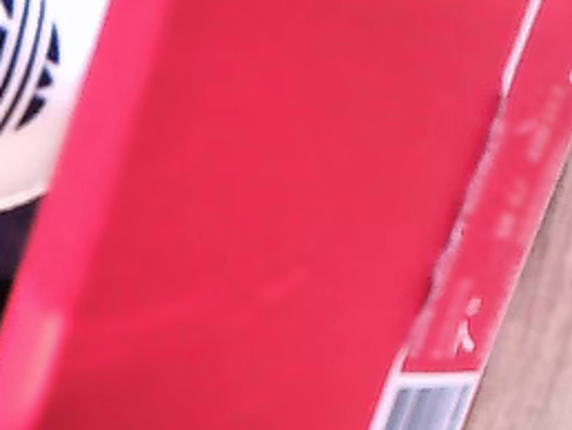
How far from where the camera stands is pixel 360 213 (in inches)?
4.35

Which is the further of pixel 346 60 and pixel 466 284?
pixel 466 284

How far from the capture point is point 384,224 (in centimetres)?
11.6

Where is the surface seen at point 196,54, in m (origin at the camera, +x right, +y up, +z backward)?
(-0.007, 0.012, -0.080)

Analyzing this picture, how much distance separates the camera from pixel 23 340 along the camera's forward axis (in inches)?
3.02

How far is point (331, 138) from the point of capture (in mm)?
100

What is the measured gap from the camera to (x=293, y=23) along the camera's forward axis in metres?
0.089

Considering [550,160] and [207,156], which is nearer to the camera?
[207,156]

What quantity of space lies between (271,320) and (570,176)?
89 millimetres

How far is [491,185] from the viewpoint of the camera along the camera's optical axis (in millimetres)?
141

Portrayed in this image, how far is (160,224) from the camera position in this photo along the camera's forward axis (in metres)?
0.082

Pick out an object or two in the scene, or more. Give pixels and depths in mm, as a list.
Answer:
- shoebox [262, 200]: 93 mm

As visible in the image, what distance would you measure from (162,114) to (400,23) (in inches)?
1.39

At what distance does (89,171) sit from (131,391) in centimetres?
2.0

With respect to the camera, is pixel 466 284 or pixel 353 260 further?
pixel 466 284

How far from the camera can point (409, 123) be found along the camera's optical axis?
11.3 cm

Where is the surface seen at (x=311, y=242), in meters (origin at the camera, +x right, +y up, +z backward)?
(0.003, -0.003, -0.103)

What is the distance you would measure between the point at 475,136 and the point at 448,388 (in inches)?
1.78
